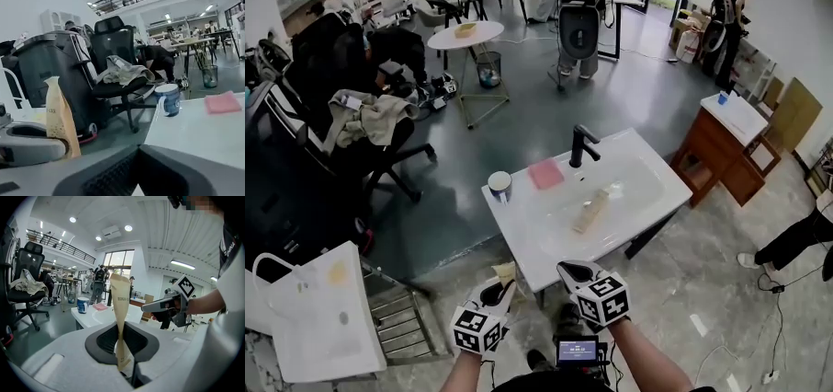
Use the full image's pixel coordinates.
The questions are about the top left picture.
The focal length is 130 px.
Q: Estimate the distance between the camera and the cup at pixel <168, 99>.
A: approximately 38 centimetres
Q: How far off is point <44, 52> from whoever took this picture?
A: approximately 104 centimetres
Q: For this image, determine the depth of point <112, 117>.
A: approximately 162 centimetres
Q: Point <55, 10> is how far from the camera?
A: approximately 251 centimetres
